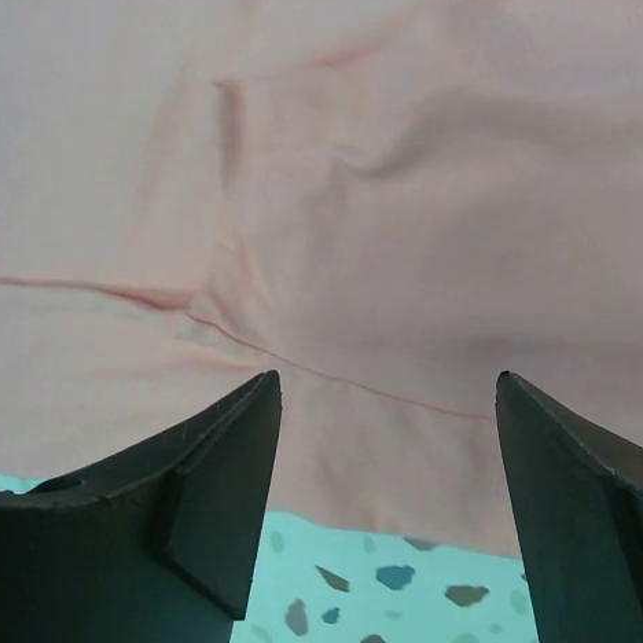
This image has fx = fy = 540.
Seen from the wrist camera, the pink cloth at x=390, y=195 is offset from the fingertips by 1 mm right.
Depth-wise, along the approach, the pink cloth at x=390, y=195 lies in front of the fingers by 88 mm.
